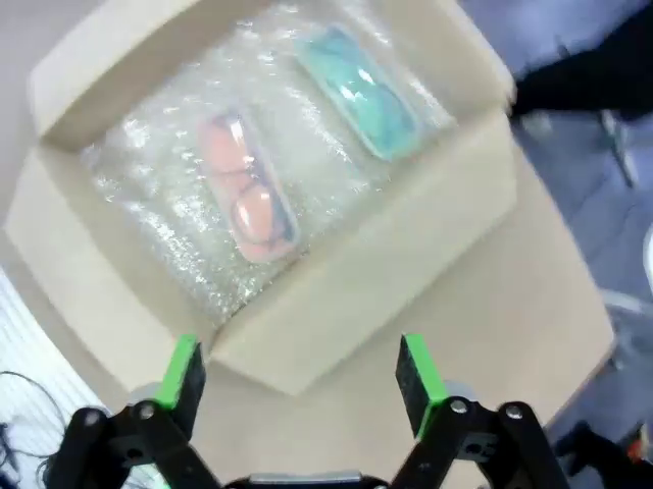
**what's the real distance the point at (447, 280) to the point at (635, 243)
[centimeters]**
Roughly 189.3 centimeters.

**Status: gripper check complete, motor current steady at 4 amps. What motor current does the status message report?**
The reported motor current is 4 amps.

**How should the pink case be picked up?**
Grip it gently across its narrow sides and lift it straight up without squeezing hard.

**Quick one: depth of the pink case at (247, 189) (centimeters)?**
Roughly 36.3 centimeters.

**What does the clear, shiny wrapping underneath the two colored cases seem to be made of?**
It seems to be made of plastic bubble wrap.

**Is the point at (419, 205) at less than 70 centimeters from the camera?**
Yes.

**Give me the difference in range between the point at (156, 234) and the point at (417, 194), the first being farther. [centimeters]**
Roughly 5.3 centimeters.

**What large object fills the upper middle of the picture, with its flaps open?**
A cardboard box

